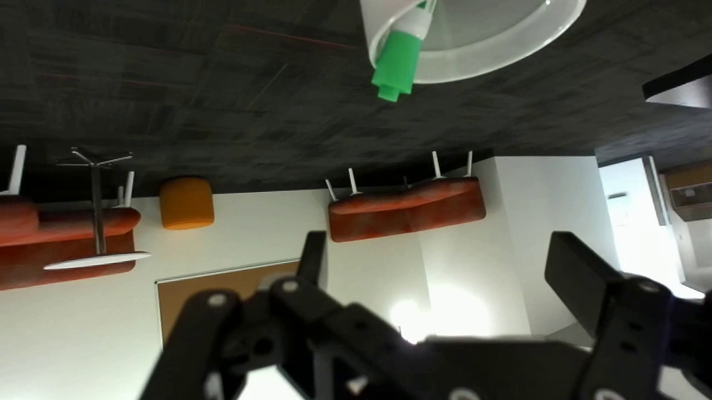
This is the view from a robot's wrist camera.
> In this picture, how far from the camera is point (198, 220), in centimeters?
The depth is 370.2cm.
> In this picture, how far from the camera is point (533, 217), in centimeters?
I'd estimate 461.4cm.
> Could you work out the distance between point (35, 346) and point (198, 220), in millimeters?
~1541mm
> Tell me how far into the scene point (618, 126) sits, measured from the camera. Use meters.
Approximately 4.145m.
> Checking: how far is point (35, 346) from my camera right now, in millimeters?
About 3218mm.
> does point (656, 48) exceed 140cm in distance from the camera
Yes
